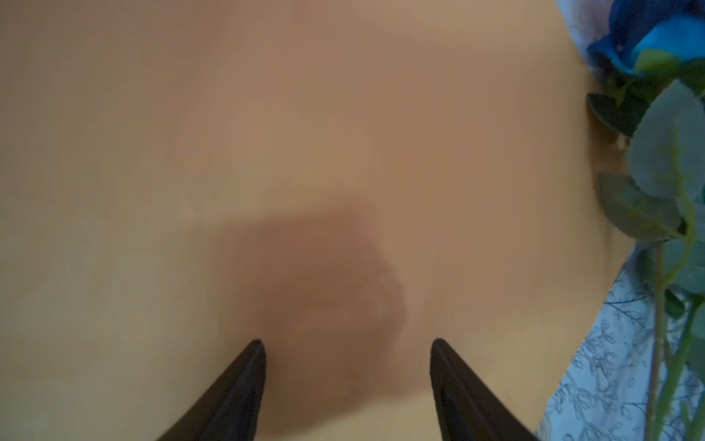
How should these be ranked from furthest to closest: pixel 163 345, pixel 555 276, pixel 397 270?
1. pixel 555 276
2. pixel 397 270
3. pixel 163 345

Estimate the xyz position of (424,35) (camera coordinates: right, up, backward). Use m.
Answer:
(0.039, 0.086, -0.127)

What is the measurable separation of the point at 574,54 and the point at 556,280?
0.136 meters

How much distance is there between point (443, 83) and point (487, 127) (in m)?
0.033

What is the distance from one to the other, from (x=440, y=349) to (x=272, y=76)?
11.9 cm

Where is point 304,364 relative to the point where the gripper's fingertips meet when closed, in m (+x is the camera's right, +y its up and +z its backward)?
(-0.017, -0.008, -0.008)

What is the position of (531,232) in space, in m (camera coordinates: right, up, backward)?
(0.103, -0.009, -0.139)

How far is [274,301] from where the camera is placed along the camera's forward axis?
10.1 cm

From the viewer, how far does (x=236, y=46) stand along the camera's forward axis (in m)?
0.102

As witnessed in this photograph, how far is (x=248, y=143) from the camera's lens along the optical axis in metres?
0.101

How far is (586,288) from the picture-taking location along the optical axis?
0.148 meters

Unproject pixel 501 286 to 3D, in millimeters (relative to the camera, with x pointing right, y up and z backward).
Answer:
(81, -36, -131)

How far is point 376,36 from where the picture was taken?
11.9cm

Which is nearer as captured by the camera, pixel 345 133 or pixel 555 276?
pixel 345 133

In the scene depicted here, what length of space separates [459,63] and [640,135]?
0.107 meters

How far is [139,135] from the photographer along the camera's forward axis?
9.1 cm

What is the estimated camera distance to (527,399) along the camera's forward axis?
132mm

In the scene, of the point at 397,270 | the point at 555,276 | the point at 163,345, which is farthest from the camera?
the point at 555,276

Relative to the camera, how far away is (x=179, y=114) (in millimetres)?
95

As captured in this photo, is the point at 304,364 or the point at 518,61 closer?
the point at 304,364

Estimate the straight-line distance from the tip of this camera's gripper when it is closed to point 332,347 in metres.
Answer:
0.014

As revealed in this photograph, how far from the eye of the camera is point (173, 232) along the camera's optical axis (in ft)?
0.303

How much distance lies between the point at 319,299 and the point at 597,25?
0.247 metres

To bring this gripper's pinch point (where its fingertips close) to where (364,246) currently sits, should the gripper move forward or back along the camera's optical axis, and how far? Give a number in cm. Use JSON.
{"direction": "forward", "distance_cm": 1.8}

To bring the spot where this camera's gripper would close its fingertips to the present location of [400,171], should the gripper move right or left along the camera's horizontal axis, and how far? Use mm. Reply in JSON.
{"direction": "right", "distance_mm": 26}

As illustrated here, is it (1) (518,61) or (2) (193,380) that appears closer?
(2) (193,380)

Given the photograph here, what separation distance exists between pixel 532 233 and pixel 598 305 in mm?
65
